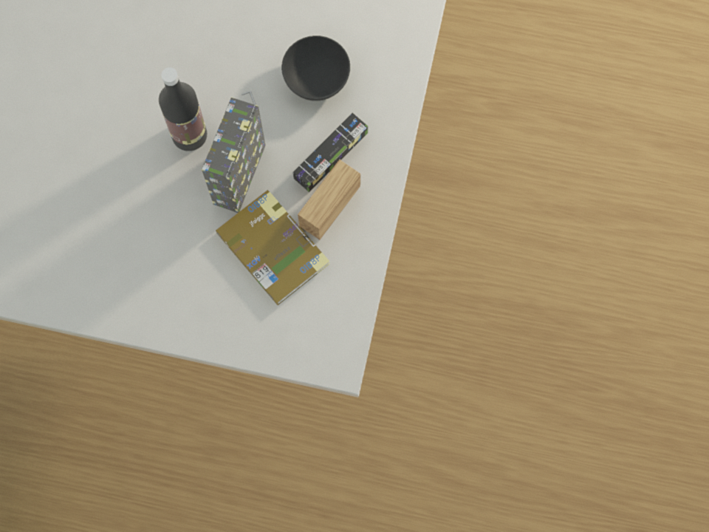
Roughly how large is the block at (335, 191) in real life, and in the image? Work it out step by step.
True span ~ 15.8 cm
Edges: (306, 230), (353, 168)
Span in the image = sqrt((353 - 306)**2 + (230 - 168)**2) = 78 px
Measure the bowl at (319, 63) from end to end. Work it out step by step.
True span ~ 14.2 cm
Edges: (292, 91), (339, 44)
Span in the image = sqrt((339 - 292)**2 + (91 - 44)**2) = 66 px
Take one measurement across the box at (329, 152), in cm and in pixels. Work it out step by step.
True span ~ 18.9 cm
Edges: (299, 183), (362, 120)
Span in the image = sqrt((362 - 299)**2 + (183 - 120)**2) = 89 px
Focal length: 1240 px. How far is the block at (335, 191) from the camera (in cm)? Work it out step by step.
Distance = focal length * true span / span in the image = 1240 * 15.8 / 78 = 251.2 cm
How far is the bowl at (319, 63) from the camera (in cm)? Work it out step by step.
Distance = focal length * true span / span in the image = 1240 * 14.2 / 66 = 266.8 cm
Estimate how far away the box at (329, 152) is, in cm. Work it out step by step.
Distance = focal length * true span / span in the image = 1240 * 18.9 / 89 = 263.3 cm
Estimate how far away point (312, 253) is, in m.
2.55
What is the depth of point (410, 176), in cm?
352.1
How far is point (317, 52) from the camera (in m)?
2.67
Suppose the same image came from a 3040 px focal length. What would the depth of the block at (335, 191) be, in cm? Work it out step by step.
Distance = focal length * true span / span in the image = 3040 * 15.8 / 78 = 615.8 cm
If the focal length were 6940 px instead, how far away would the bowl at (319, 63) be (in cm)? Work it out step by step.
Distance = focal length * true span / span in the image = 6940 * 14.2 / 66 = 1493.2 cm
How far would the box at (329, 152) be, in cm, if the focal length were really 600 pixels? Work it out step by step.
Distance = focal length * true span / span in the image = 600 * 18.9 / 89 = 127.4 cm
